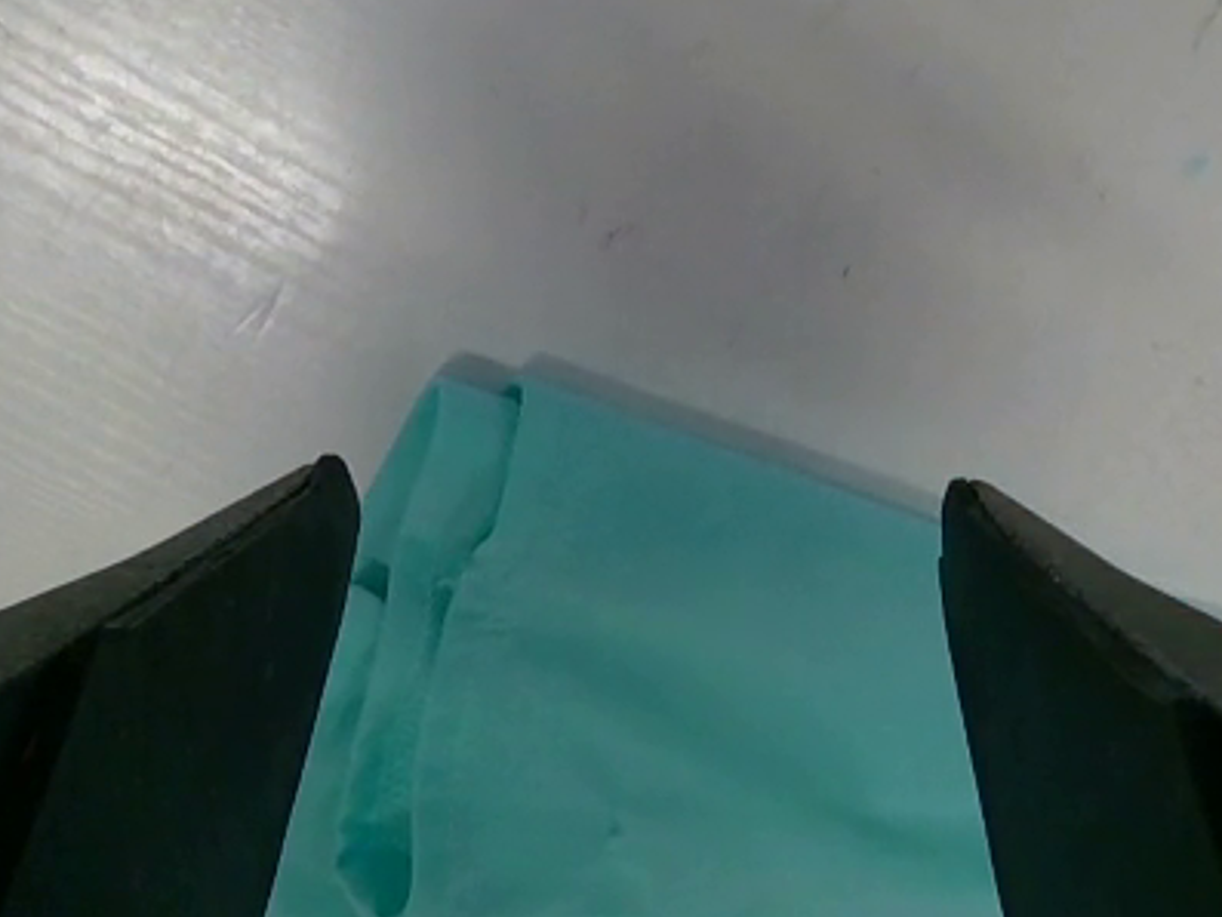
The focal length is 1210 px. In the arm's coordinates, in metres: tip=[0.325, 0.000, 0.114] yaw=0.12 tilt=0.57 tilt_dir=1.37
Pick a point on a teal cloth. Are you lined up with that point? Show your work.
Teal cloth: pixel (638, 826)
Going straight down, the gripper lands at: (565, 272)
Error right in the picture ≈ 0.013 m
Error up in the picture ≈ -0.136 m
Picture right, in the arm's axes = (cos(yaw), sin(yaw)) = (cos(0.12), sin(0.12)) = (0.993, 0.120)
Picture up, in the arm's axes = (-sin(yaw), cos(yaw)) = (-0.120, 0.993)
Move = error right × picture right + error up × picture up = 0.013 × (0.993, 0.120) + (-0.136) × (-0.120, 0.993) = (0.029, -0.133) m
Target = tip + move = (0.325, 0.000) + (0.029, -0.133) = (0.354, -0.133) m
Distance to move = √(0.029² + (-0.133)²) = 0.136 m
Lined up (within 0.02 m)? 0.136 ≥ 0.02, so no
